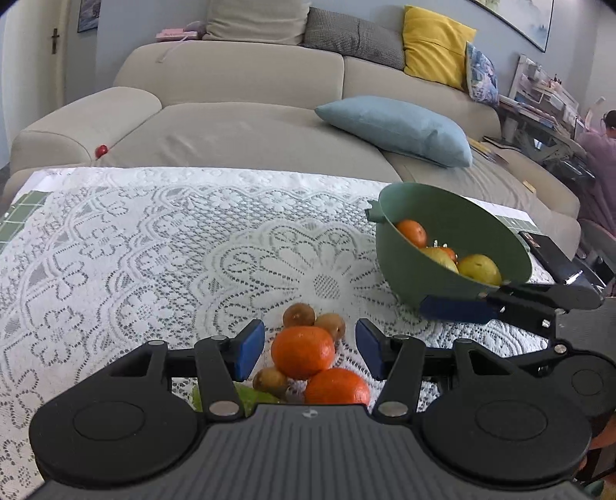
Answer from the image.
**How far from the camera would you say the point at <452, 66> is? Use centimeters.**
approximately 109 centimeters

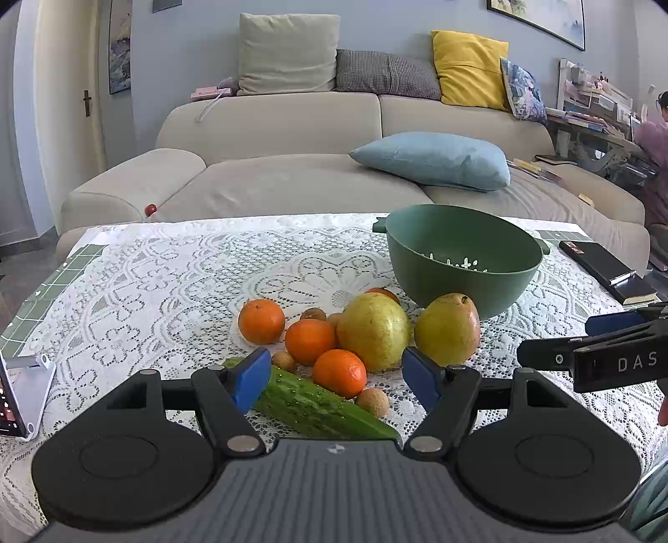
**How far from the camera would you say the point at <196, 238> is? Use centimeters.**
approximately 52 centimeters

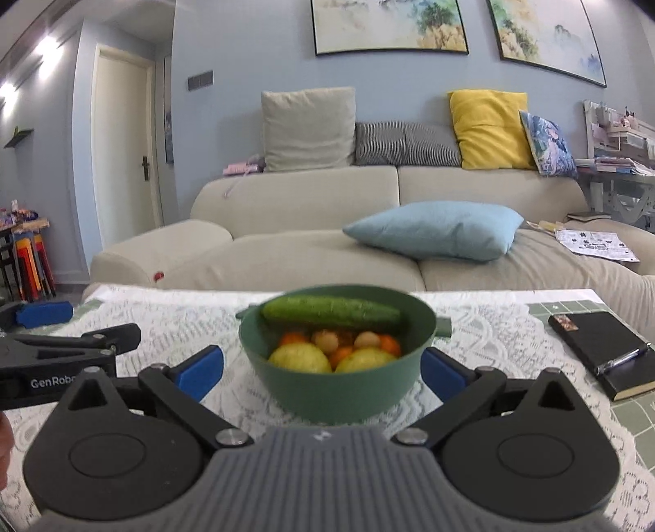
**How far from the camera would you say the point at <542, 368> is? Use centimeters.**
approximately 29 centimeters

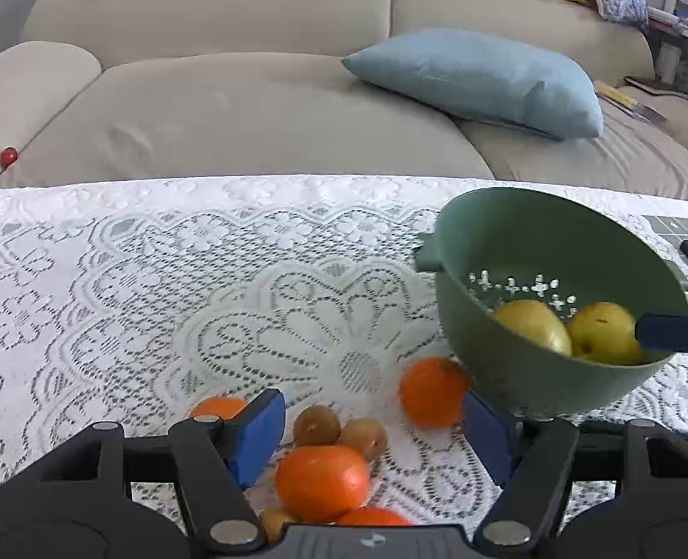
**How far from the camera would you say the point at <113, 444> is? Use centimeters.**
approximately 8 centimeters

